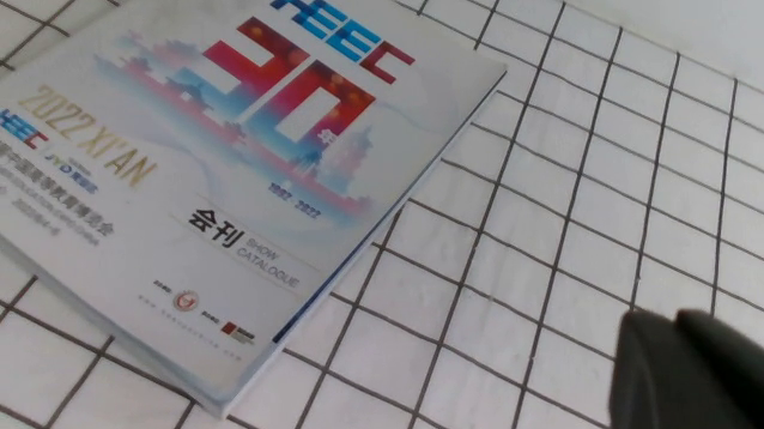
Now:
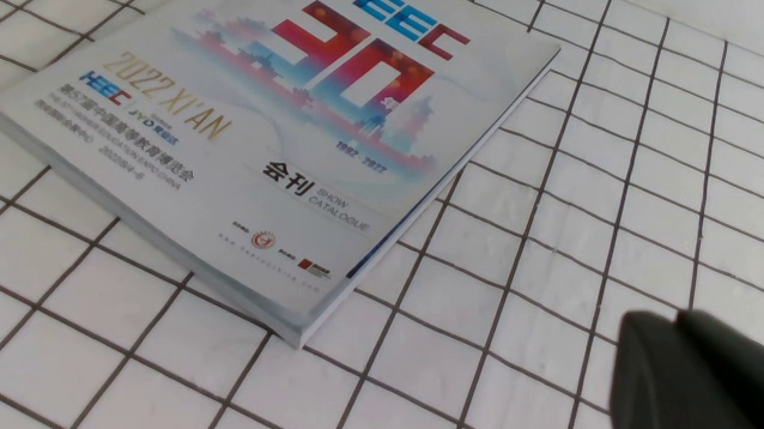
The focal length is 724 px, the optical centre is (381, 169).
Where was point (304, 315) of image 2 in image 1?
[225, 389]
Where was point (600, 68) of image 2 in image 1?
[548, 88]
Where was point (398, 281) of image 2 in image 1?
[329, 338]
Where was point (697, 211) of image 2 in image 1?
[636, 249]
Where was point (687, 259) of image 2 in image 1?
[623, 303]
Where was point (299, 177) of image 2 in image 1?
[228, 226]
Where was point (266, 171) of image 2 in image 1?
[192, 221]
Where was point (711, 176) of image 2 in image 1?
[653, 209]
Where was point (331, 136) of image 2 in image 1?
[263, 176]
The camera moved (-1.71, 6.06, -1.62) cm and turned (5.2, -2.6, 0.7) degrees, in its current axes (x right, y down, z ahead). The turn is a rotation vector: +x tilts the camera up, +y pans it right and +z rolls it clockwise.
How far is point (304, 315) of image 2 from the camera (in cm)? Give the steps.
In image 1: (225, 389)
Lens distortion: small
With the camera's turn undone = (225, 389) rotated by (-5.2, 2.6, -0.7) degrees = (258, 462)
Disparity in y = 462 - 315 = 147 px
Pixels from centre = 462 - 169 = 293 px
Depth = (focal length * move down - pixels from centre * move ahead) / disparity = (724 * 6.06 - 293 * (-1.62)) / 147 = (4387.44 - (-474.66)) / 147 = 4862.1 / 147 = 33.1 cm
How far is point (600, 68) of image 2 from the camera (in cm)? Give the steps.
In image 1: (548, 88)
Lens distortion: small
With the camera's turn undone = (548, 88) rotated by (-5.2, 2.6, -0.7) degrees = (581, 151)
Disparity in y = 151 - 68 = 83 px
Pixels from centre = 151 - 169 = -18 px
Depth = (focal length * move down - pixels from centre * move ahead) / disparity = (724 * 6.06 - (-18) * (-1.62)) / 83 = (4387.44 - 29.16) / 83 = 4358.28 / 83 = 52.5 cm
